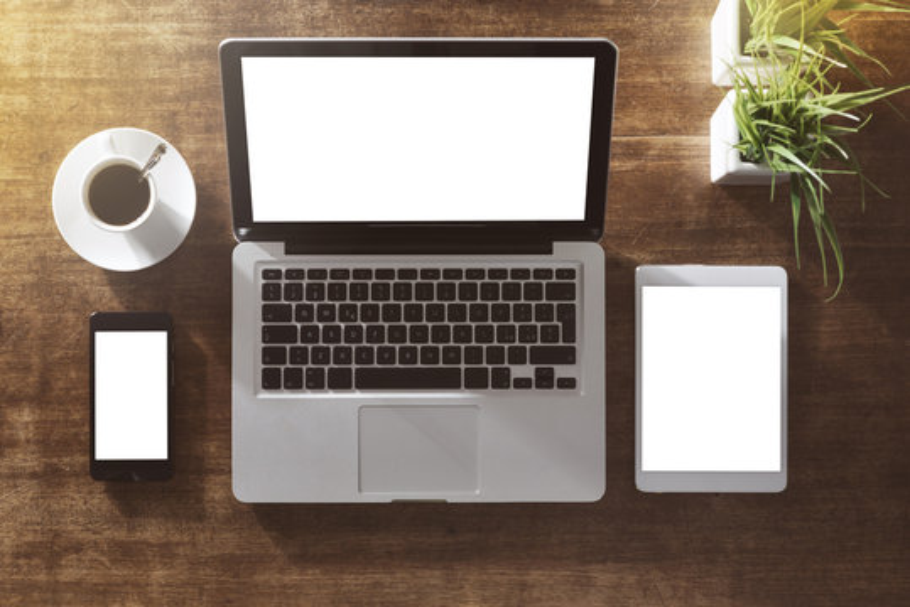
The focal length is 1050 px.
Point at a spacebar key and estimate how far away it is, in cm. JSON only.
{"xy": [407, 378], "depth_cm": 90.6}
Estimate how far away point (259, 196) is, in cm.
87.7
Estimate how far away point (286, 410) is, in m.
0.904
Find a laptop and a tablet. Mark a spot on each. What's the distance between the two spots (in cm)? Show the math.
Laptop: at (419, 268), depth ≈ 90.8 cm
Tablet: at (711, 378), depth ≈ 92.0 cm
Offset across the image ≈ 27.4 cm
Depth offset = 92.0 - 90.8 = 1.2 cm
Straight-line distance = √(offset across the image² + depth offset²) = √(27.4² + 1.2²) = 27.4 cm
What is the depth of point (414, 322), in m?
0.908
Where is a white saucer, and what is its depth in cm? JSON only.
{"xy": [147, 231], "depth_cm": 89.7}
